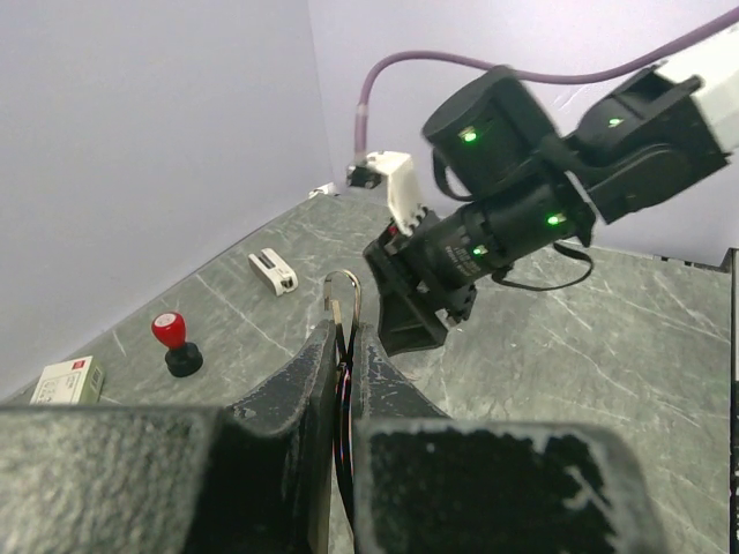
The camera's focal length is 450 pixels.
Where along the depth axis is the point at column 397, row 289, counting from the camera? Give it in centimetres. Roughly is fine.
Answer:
~36 centimetres
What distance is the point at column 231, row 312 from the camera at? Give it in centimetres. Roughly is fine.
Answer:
~64 centimetres
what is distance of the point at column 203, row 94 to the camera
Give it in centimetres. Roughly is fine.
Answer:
~68 centimetres
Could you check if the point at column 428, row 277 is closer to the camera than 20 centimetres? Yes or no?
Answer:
no
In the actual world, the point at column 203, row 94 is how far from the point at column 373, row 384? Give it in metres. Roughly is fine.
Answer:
~0.70 metres
